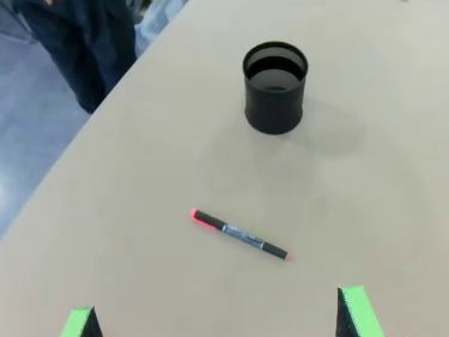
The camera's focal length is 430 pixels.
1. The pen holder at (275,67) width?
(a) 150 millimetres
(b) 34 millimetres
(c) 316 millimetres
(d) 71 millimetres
d
